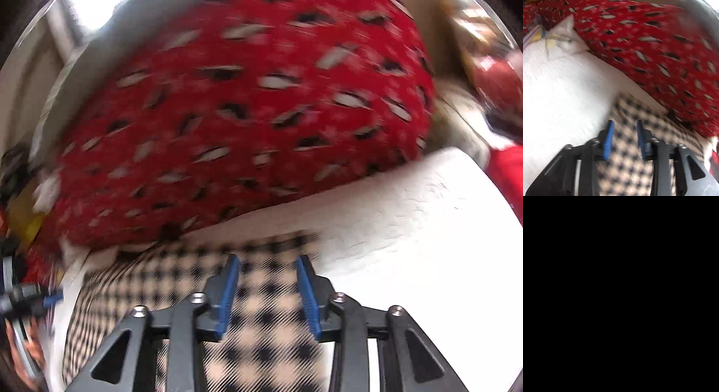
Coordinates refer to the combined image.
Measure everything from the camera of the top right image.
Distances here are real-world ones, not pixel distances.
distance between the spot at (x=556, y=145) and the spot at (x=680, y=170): 0.184 m
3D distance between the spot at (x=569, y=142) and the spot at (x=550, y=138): 0.040 m
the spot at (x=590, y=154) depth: 0.062 m
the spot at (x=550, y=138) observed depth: 0.123 m
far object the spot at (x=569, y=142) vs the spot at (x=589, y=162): the spot at (x=569, y=142)
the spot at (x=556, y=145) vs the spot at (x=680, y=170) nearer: the spot at (x=680, y=170)
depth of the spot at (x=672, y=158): 0.065 m
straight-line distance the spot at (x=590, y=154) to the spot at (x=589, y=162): 0.009 m
